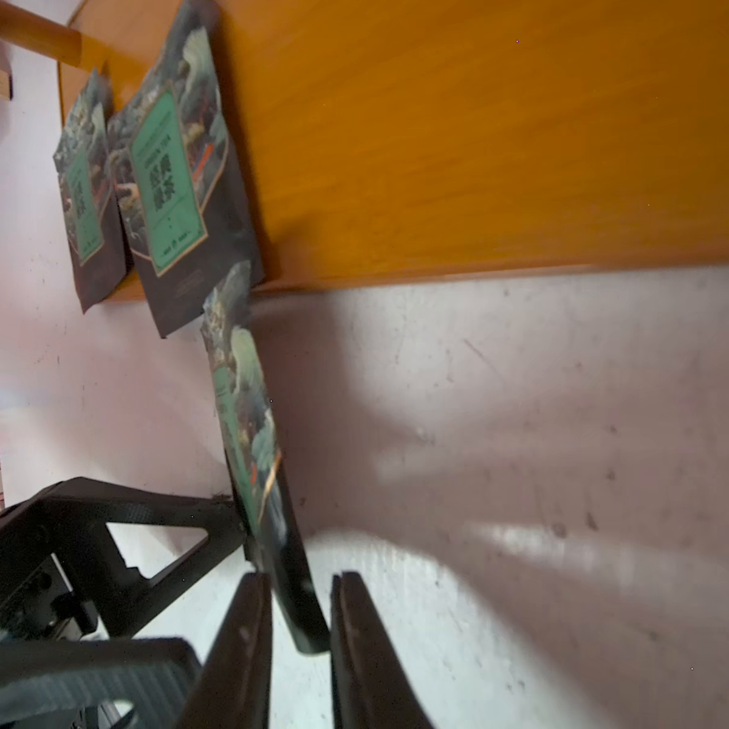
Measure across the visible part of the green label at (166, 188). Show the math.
True span: about 5.0 cm
Edge pixels: (151, 109), (180, 256)
Span in pixels = sqrt((180 - 151)^2 + (256 - 109)^2) = 150 px
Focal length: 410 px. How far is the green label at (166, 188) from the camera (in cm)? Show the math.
Distance = focal length * true span / span in pixels = 410 * 5.0 / 150 = 13.7 cm
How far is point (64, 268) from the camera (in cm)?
28.4
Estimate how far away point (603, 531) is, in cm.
7.7
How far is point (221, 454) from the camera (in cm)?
16.7
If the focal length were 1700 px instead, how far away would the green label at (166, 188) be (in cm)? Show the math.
Distance = focal length * true span / span in pixels = 1700 * 5.0 / 150 = 56.7 cm
